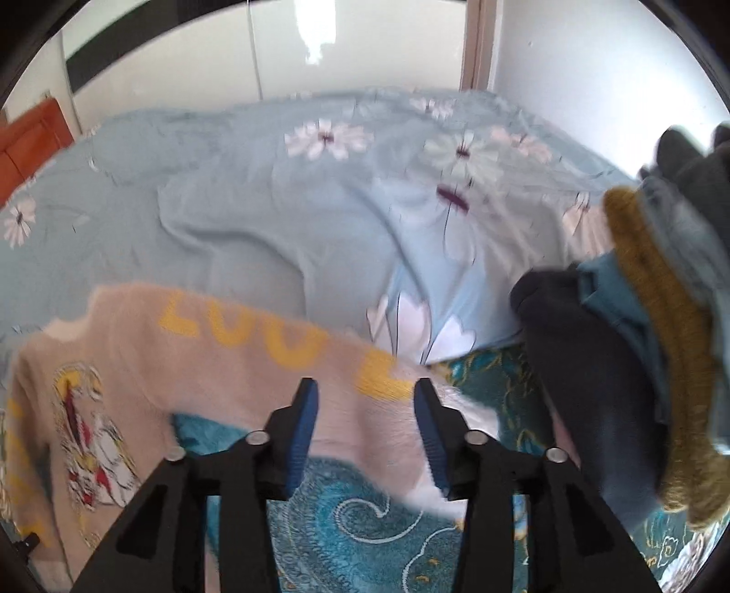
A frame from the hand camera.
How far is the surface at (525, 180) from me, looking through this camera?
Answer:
377 millimeters
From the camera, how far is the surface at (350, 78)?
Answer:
936 millimeters
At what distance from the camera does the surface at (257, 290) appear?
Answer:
256 millimeters
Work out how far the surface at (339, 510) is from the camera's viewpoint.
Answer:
188 millimeters
